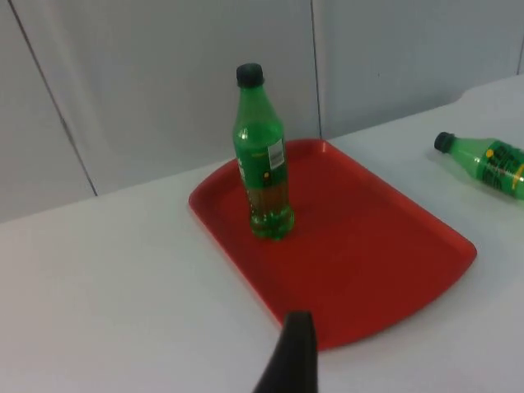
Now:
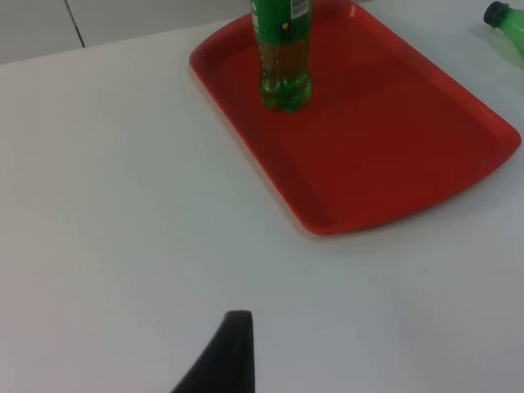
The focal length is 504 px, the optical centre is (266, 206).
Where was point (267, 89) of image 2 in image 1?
[256, 222]
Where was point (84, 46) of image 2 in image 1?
[96, 195]
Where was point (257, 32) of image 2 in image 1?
[244, 180]
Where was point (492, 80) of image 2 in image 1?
[447, 198]
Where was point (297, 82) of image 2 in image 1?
[281, 214]
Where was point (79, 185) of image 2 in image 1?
[97, 322]
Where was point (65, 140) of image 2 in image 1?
[83, 281]
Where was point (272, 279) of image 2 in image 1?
out of view
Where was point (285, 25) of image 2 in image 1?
[266, 174]
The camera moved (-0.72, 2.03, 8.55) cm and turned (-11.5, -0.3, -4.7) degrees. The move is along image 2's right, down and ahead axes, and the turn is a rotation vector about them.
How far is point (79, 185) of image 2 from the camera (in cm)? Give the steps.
In image 1: (97, 322)
Lens distortion: small
Without the rotation = (97, 322) rotated by (11.5, 0.3, 4.7) degrees = (99, 205)
Parallax in x = 99 - 79 = 20 px
Pixels from centre = 99 - 266 = -167 px
Depth = (focal length * move right - pixels from centre * move ahead) / parallax = (504 * (-0.72) - (-167) * 8.55) / 20 = (-362.88 - (-1427.85)) / 20 = 1064.97 / 20 = 53.2 cm
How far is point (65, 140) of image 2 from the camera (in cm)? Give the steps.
In image 1: (83, 281)
Lens distortion: small
Without the rotation = (83, 281) rotated by (11.5, 0.3, 4.7) degrees = (86, 164)
Parallax in y = 164 - 140 = 24 px
Pixels from centre = 164 - 206 = -42 px
Depth = (focal length * move down - pixels from centre * move ahead) / parallax = (504 * 2.03 - (-42) * 8.55) / 24 = (1023.12 - (-359.1)) / 24 = 1382.22 / 24 = 57.6 cm
